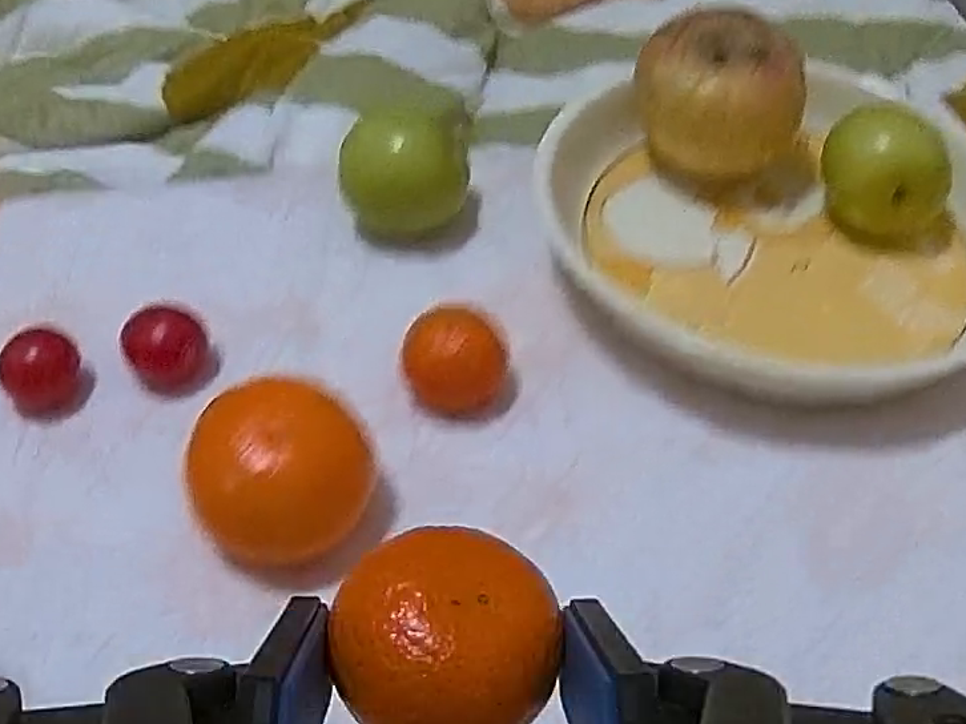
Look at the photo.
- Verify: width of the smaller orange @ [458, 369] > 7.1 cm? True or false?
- false
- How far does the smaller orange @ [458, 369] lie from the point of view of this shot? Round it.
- around 32 cm
